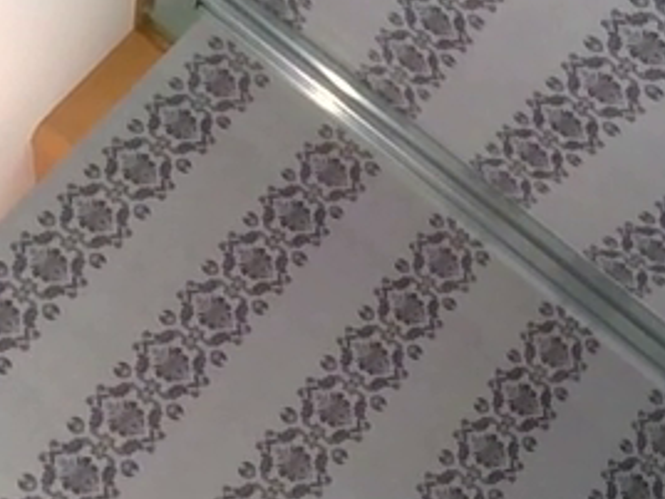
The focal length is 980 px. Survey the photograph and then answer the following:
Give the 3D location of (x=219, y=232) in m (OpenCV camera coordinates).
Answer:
(-0.102, -0.015, 0.876)

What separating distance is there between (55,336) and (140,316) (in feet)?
0.239

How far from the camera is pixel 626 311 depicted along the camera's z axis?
3.054 ft

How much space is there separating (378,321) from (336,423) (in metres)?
0.102

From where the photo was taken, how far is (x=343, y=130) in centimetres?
93.8

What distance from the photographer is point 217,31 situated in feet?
3.064

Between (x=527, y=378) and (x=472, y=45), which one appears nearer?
(x=472, y=45)

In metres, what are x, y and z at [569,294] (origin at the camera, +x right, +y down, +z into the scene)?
(0.223, 0.043, 0.930)

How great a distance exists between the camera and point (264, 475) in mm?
821

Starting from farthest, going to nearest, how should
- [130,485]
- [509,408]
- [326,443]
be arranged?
[509,408] → [326,443] → [130,485]

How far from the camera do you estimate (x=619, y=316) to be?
931 millimetres

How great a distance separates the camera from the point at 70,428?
31.11 inches

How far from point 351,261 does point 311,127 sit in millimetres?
135

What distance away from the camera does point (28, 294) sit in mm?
813

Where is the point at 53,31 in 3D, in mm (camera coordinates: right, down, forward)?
(-992, -773, 3452)

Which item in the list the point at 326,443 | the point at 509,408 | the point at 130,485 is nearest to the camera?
the point at 130,485

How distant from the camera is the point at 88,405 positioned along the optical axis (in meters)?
0.799

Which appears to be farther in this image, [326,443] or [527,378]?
[527,378]

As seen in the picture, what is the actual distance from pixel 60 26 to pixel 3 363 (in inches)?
114.75

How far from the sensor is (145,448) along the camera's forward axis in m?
0.802

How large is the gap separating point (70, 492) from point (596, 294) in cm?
51.0

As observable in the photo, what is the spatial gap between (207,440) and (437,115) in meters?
0.356

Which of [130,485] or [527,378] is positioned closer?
[130,485]
